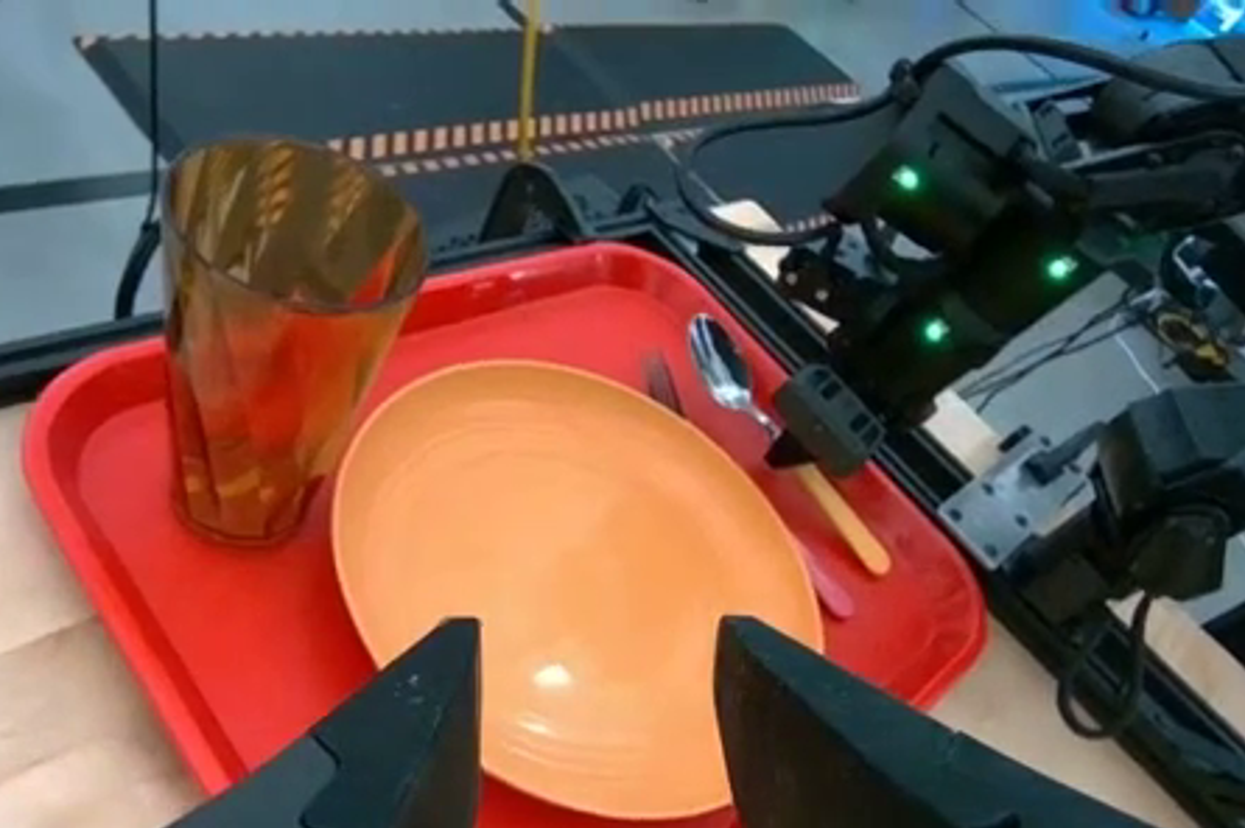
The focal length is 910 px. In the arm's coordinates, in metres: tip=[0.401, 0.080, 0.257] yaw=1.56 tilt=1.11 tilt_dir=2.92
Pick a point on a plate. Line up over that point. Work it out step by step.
Plate: at (574, 572)
Spot straight below the gripper: below the image
Gap right in the image ≈ 0.123 m
Gap up in the image ≈ 0.219 m
Image right, in the arm's axes = (cos(yaw), sin(yaw)) = (cos(1.56), sin(1.56)) = (0.011, 1.000)
Image up, in the arm's axes = (-sin(yaw), cos(yaw)) = (-1.000, 0.011)
Move = gap right · image right + gap up · image up = 0.123 · (0.011, 1.000) + 0.219 · (-1.000, 0.011) = (-0.218, 0.125) m
Goal = tip + move = (0.401, 0.080) + (-0.218, 0.125) = (0.183, 0.205) m
Distance to move = √((-0.218)² + 0.125²) = 0.251 m
Lined up before moving (within 0.02 m)? 0.251 ≥ 0.02, so no
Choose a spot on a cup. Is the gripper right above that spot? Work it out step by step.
Cup: at (269, 334)
Spot straight below the gripper: below the image
Gap right in the image ≈ -0.048 m
Gap up in the image ≈ 0.179 m
Image right, in the arm's axes = (cos(yaw), sin(yaw)) = (cos(1.56), sin(1.56)) = (0.011, 1.000)
Image up, in the arm's axes = (-sin(yaw), cos(yaw)) = (-1.000, 0.011)
Move = gap right · image right + gap up · image up = -0.048 · (0.011, 1.000) + 0.179 · (-1.000, 0.011) = (-0.180, -0.046) m
Goal = tip + move = (0.401, 0.080) + (-0.180, -0.046) = (0.221, 0.034) m
Distance to move = √((-0.180)² + (-0.046)²) = 0.186 m
Lined up (within 0.02 m)? 0.186 ≥ 0.02, so no
